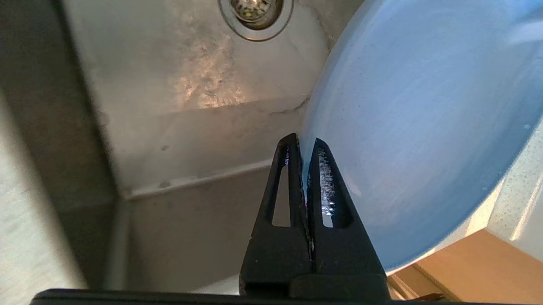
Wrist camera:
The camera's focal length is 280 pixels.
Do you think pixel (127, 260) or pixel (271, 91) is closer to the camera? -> pixel (127, 260)
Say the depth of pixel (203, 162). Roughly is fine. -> 446 mm
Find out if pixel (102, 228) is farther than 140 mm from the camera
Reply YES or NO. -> YES
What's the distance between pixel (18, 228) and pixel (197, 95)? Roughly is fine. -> 269 mm
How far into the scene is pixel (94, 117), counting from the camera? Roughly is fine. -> 359 mm
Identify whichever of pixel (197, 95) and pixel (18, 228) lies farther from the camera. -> pixel (197, 95)
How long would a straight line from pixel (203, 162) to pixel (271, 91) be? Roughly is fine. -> 163 mm
